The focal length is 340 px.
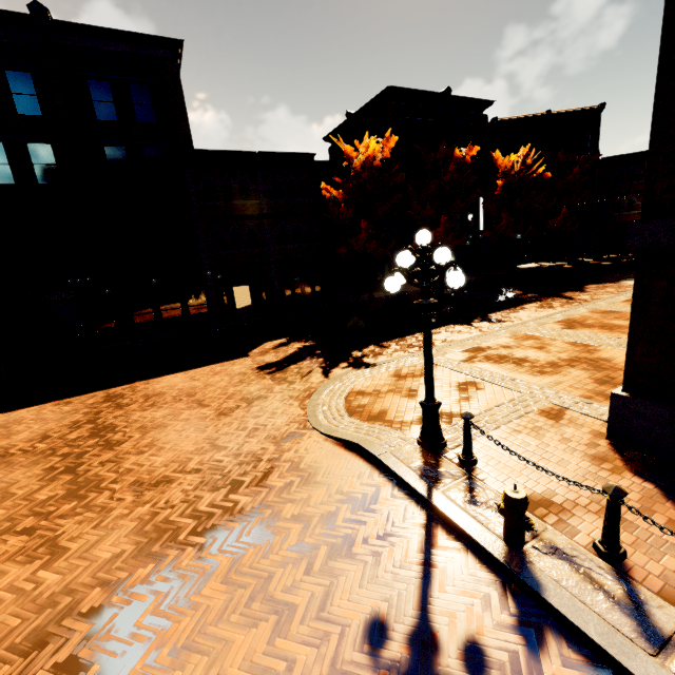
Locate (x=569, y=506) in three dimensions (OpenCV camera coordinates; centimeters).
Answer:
(304, 223, 444)

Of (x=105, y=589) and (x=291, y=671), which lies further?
(x=105, y=589)

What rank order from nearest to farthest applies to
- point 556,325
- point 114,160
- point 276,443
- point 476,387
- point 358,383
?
point 276,443
point 476,387
point 358,383
point 556,325
point 114,160

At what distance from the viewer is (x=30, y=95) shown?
52.0 ft

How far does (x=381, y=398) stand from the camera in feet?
27.5

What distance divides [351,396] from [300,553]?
4.66 metres

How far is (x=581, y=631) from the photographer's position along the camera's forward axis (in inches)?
120

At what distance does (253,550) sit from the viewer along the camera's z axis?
4445 mm

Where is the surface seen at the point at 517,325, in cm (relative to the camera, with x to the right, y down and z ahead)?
(699, -47, 1312)

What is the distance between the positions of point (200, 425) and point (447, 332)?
986cm

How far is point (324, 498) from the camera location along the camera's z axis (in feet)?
17.2

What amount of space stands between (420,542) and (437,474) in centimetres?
122

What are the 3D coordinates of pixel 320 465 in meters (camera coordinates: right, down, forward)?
(-0.31, 2.30, 6.06)

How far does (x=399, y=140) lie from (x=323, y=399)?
25.5 meters

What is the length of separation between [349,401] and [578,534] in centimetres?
517

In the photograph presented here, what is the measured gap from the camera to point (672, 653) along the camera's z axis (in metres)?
2.82

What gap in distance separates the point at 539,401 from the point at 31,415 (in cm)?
1356

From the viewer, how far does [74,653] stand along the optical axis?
11.3 ft

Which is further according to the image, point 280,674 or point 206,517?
point 206,517

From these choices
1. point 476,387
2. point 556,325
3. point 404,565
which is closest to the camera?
point 404,565

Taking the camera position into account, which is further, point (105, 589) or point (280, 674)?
point (105, 589)

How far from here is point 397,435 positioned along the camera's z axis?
6.50 m

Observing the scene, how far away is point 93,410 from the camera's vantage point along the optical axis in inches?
381
